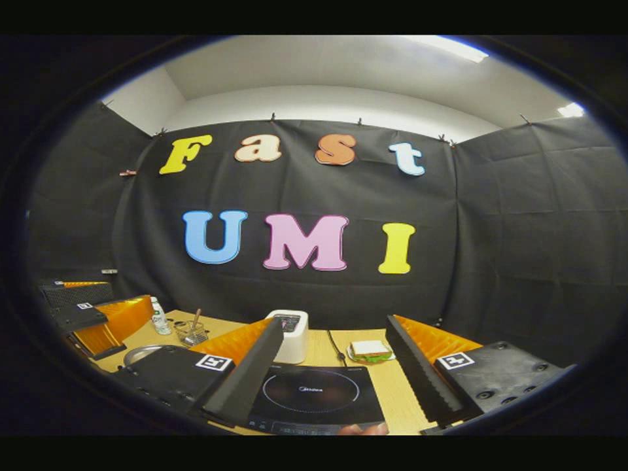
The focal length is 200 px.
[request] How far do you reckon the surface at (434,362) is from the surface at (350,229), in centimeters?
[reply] As the crow flies, the surface at (434,362) to the surface at (350,229) is 82.3 centimeters.
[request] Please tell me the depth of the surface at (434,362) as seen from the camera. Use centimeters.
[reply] Looking through the camera, the surface at (434,362) is about 5.9 centimeters away.
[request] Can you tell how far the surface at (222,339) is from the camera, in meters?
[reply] Along the camera's viewing axis, the surface at (222,339) is 0.095 meters out.
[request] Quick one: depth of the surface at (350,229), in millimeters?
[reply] The camera sees the surface at (350,229) at a depth of 869 millimeters.
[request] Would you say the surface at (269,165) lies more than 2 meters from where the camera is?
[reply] nope
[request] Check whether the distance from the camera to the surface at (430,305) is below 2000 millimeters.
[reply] yep
